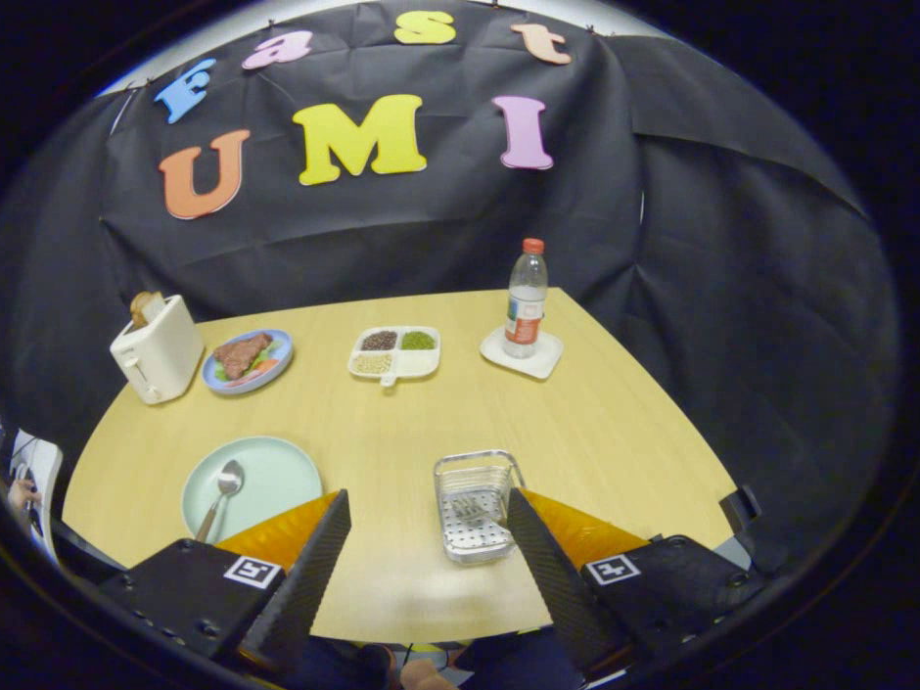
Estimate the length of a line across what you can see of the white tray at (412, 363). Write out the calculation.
Physical size ≈ 16.4 cm
Edge pixels: (349, 356), (439, 356)
Size in pixels = 439 - 349 = 90 px
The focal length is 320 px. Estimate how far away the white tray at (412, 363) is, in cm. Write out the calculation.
Depth = focal length × physical size / size in pixels = 320 × 16.4 / 90 = 58.3 cm
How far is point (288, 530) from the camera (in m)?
0.09
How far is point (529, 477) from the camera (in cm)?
34.2
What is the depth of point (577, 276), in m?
0.92
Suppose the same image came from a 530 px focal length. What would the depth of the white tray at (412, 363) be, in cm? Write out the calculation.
Depth = focal length × physical size / size in pixels = 530 × 16.4 / 90 = 96.6 cm
